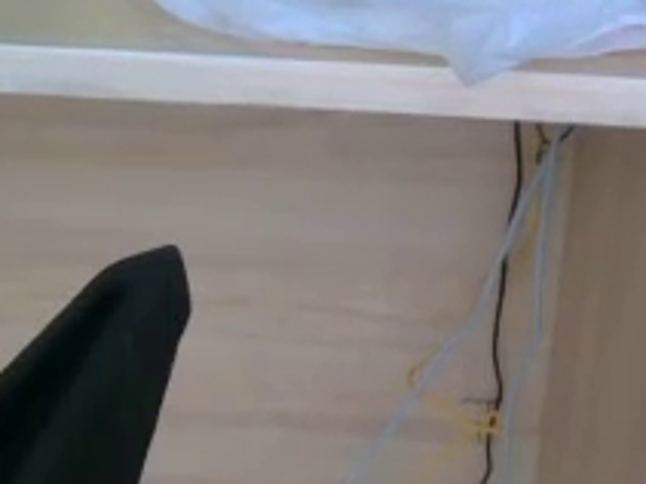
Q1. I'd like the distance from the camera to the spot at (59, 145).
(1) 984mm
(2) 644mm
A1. 1

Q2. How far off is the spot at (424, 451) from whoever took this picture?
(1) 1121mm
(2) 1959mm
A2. 1

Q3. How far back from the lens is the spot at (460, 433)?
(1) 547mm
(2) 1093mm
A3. 2

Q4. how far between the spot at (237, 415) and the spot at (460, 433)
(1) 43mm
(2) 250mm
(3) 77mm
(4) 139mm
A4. 2

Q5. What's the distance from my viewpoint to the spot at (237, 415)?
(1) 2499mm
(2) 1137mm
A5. 2

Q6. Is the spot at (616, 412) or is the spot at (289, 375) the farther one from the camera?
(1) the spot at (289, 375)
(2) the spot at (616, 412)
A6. 1

